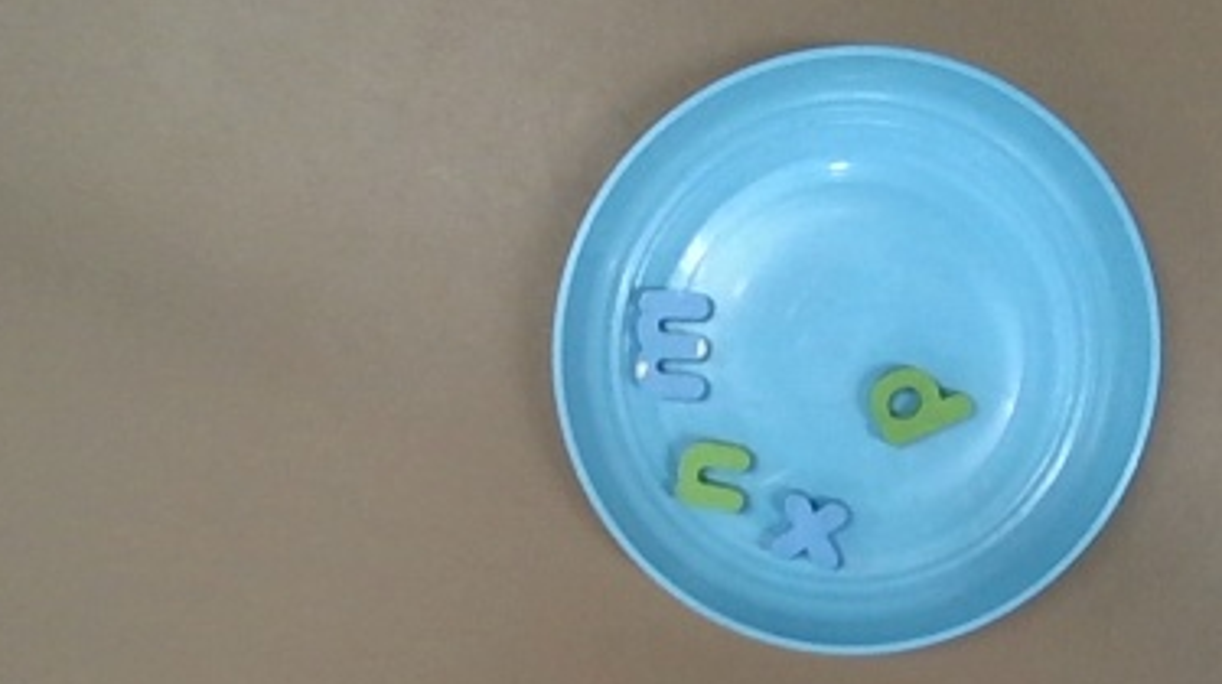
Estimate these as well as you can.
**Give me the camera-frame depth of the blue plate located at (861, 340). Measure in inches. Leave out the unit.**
17.2

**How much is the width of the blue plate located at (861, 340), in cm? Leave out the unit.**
19.8

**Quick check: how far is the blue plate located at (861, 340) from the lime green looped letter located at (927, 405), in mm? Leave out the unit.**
32

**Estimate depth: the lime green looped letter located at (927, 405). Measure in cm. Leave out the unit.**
43.2

